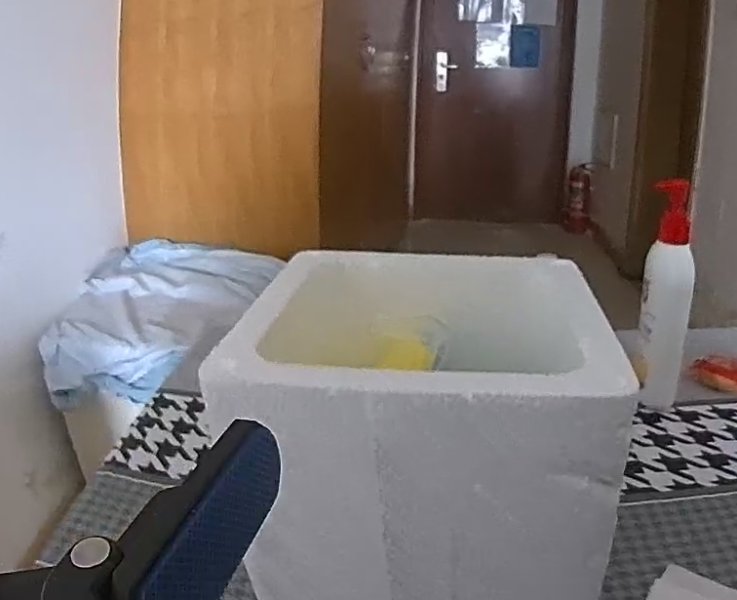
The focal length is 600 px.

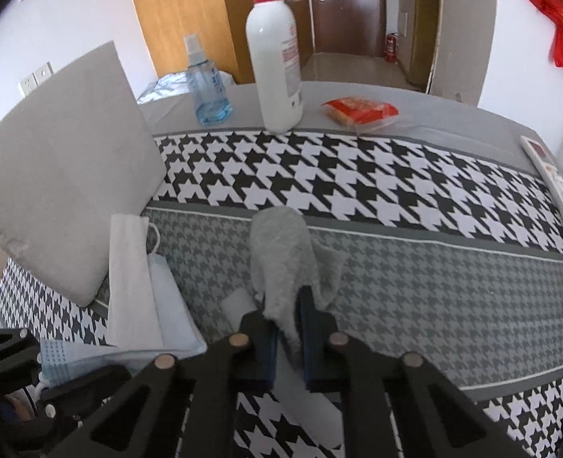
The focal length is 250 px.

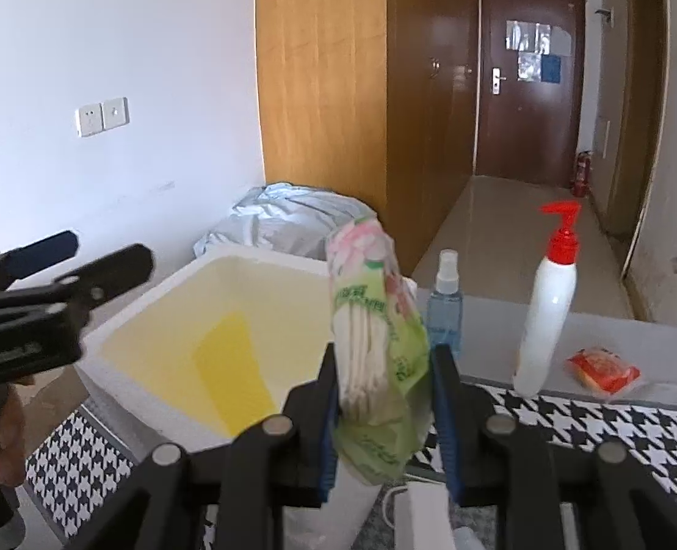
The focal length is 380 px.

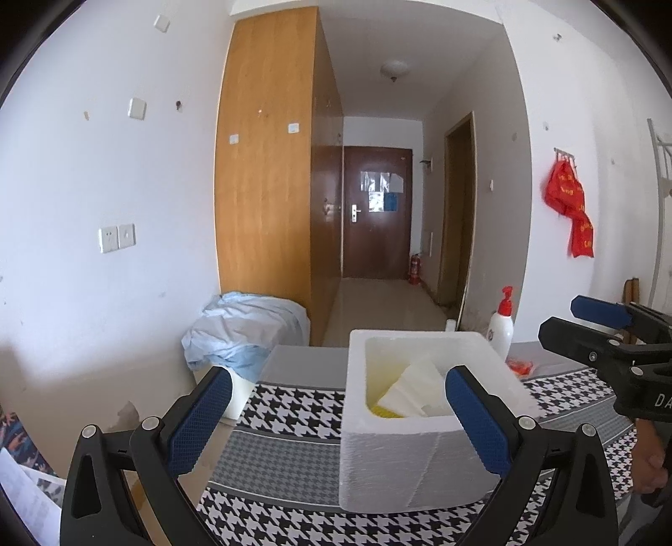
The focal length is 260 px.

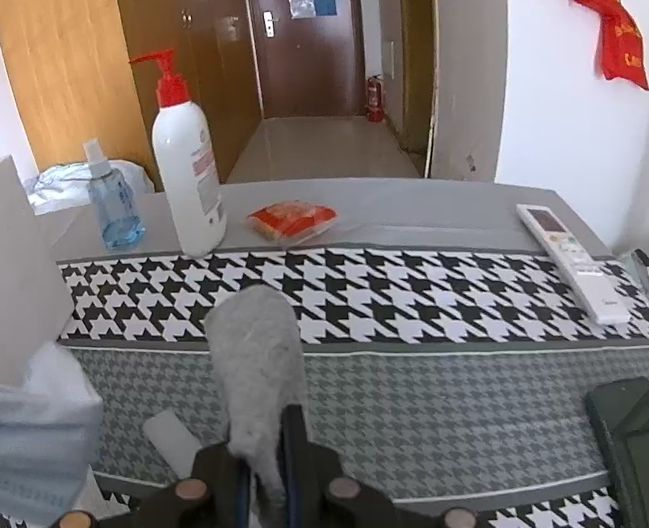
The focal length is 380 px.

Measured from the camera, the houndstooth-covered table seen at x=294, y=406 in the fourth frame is forty-one centimetres away.
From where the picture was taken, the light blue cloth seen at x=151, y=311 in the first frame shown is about one hundred thirty-two centimetres away.
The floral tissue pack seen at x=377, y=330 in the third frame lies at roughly ten centimetres from the camera.
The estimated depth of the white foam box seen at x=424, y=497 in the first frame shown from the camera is twenty-four centimetres.
